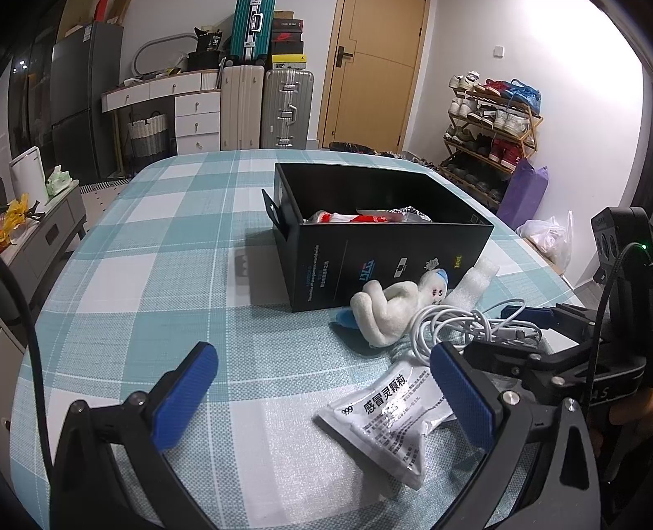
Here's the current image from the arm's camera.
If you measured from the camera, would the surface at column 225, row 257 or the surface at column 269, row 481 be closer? The surface at column 269, row 481.
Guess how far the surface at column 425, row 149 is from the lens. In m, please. 2.19 m.
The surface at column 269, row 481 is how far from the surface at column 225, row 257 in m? 0.19 m.
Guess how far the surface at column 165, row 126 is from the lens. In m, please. 1.43 m.
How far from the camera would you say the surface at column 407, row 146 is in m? 2.44 m.
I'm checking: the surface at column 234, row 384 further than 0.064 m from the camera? Yes.
